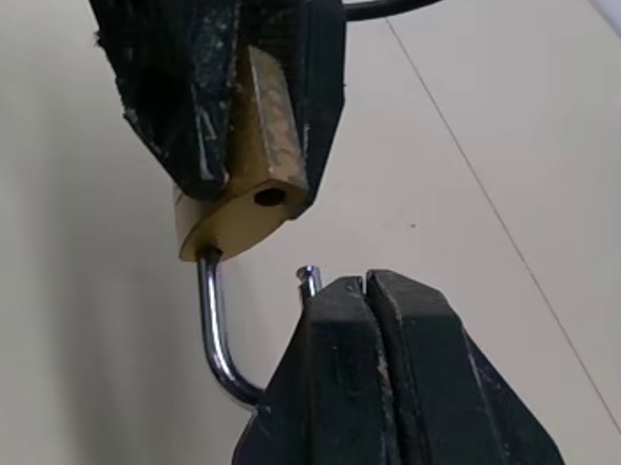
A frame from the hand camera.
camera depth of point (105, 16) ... 10 cm.
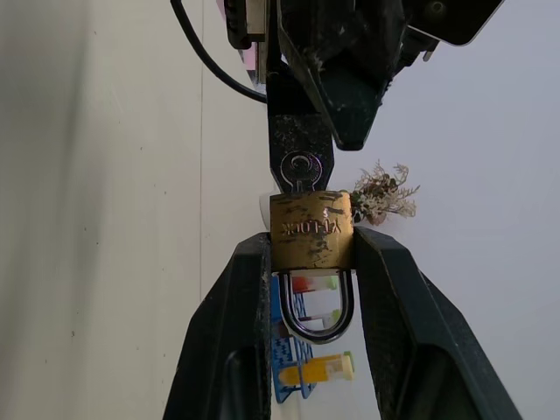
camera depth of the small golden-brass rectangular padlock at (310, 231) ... 10 cm.
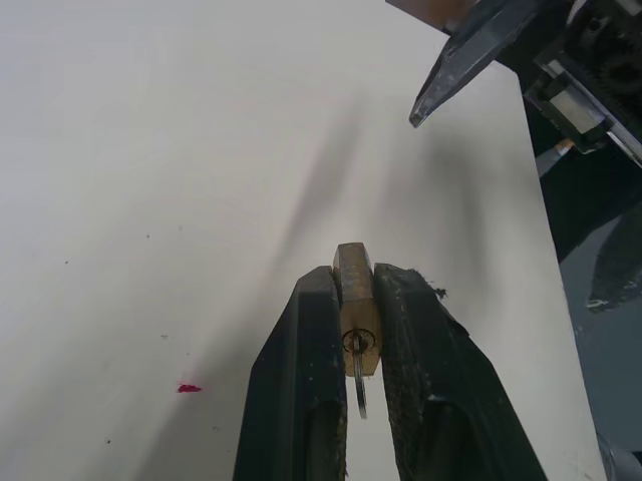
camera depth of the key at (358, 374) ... 9 cm.
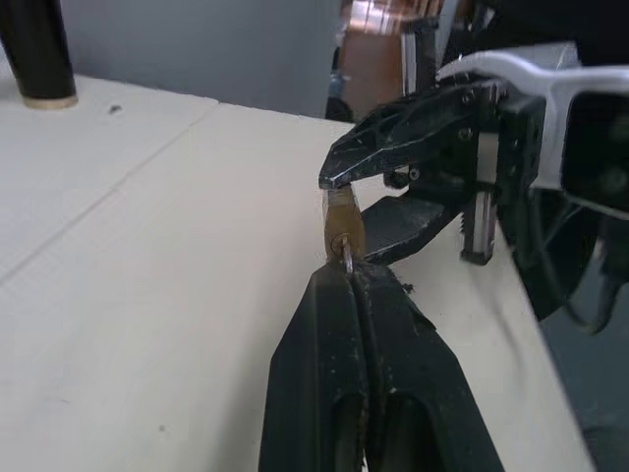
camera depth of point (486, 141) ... 15 cm.
